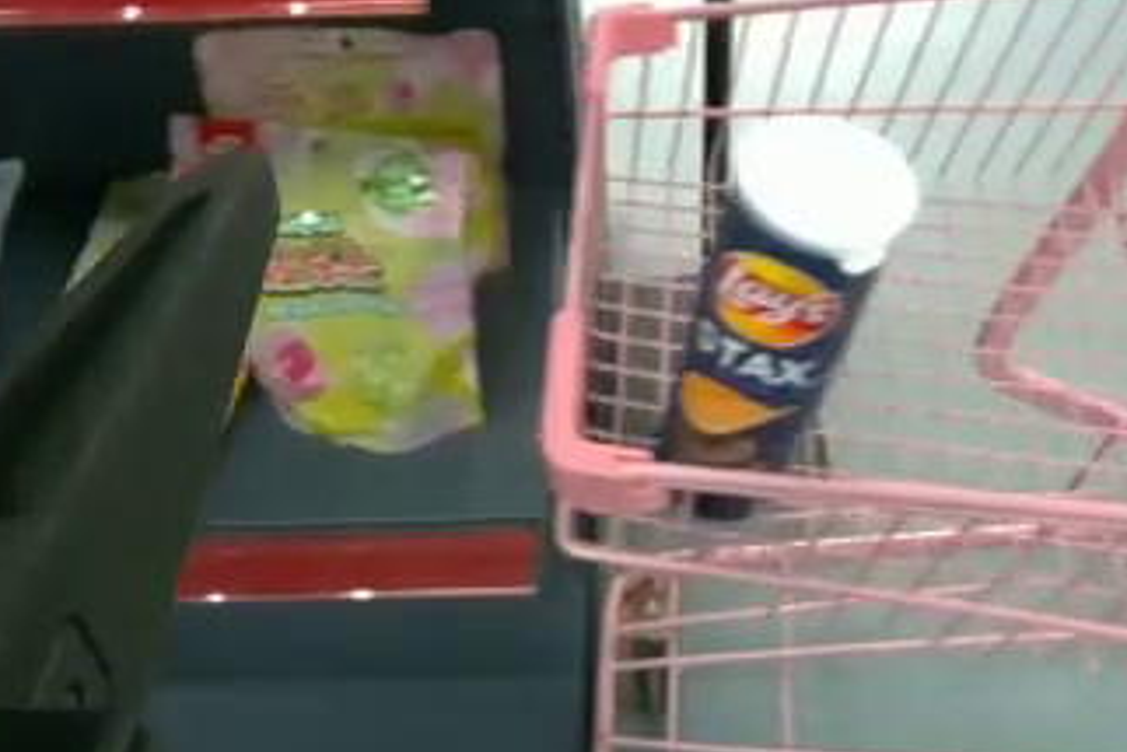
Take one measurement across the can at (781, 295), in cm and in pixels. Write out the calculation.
Physical span ~ 5.9 cm
Endpoints: (704, 277), (857, 314)
Span in the image = sqrt((857 - 704)**2 + (314 - 277)**2) = 157 px
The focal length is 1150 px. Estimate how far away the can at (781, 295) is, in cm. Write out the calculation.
Distance from the camera = focal length * physical span / span in the image = 1150 * 5.9 / 157 = 43.2 cm
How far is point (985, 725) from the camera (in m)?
1.036
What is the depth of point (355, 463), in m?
0.686
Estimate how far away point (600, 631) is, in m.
1.005
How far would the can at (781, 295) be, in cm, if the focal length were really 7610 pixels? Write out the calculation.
Distance from the camera = focal length * physical span / span in the image = 7610 * 5.9 / 157 = 286.0 cm
